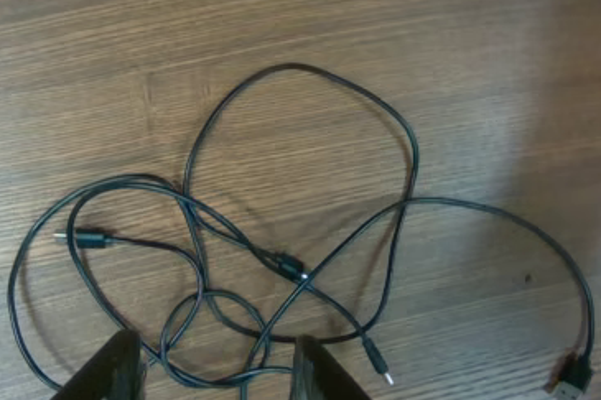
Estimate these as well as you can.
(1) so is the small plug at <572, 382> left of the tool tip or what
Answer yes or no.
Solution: no
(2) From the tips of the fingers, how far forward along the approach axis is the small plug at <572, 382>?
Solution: 185 mm
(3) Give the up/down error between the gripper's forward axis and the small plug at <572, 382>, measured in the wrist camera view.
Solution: 210 mm down
